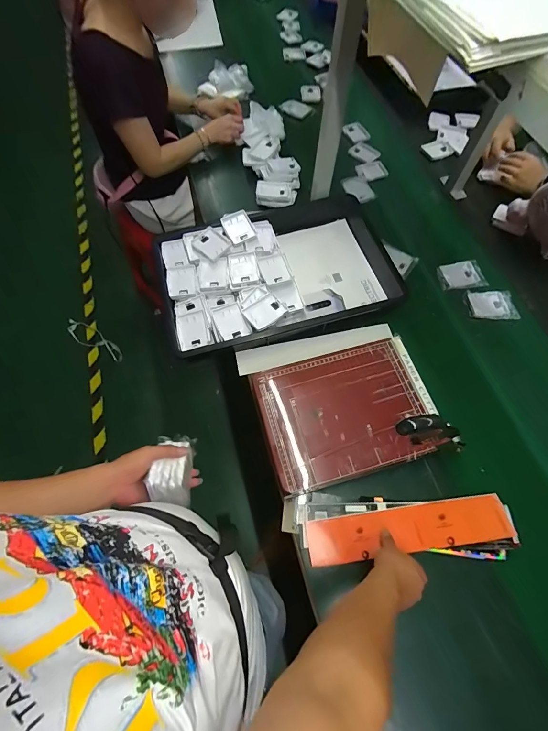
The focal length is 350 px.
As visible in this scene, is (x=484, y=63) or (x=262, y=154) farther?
(x=262, y=154)

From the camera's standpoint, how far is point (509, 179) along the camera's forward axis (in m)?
0.970

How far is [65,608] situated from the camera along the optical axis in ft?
0.692

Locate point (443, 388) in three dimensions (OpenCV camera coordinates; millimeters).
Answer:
(451, 62, 938)

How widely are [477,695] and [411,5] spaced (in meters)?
1.054

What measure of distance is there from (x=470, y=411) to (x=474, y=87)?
103.9 centimetres

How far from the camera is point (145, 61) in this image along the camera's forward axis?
0.908m

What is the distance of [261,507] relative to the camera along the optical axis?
1432 millimetres

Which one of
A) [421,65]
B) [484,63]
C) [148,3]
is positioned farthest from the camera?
[148,3]

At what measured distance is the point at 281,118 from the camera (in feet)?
3.812

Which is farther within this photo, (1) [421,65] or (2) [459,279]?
(2) [459,279]

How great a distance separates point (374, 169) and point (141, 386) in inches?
49.62

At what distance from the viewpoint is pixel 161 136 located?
1164mm

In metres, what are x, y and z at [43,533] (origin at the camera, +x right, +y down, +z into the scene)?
(-0.183, 0.133, 0.280)

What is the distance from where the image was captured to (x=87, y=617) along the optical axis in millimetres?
216

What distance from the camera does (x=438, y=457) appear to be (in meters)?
0.952

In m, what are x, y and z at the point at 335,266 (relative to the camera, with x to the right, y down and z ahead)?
(0.190, -0.309, 1.082)

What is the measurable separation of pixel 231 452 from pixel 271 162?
1.167m

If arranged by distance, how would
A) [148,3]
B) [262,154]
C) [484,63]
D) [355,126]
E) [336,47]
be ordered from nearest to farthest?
[484,63] < [336,47] < [148,3] < [262,154] < [355,126]

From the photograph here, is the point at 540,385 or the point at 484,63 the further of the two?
the point at 540,385

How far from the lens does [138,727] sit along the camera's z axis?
186mm

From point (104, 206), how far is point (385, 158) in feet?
3.336

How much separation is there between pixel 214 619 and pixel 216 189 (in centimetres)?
110.6
